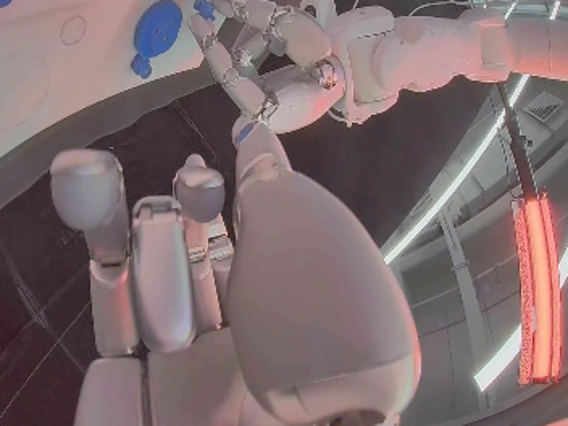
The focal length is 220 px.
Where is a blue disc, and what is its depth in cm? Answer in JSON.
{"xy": [157, 23], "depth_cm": 18.9}
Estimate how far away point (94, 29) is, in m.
0.141
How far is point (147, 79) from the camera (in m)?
0.276
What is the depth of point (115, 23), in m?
0.157
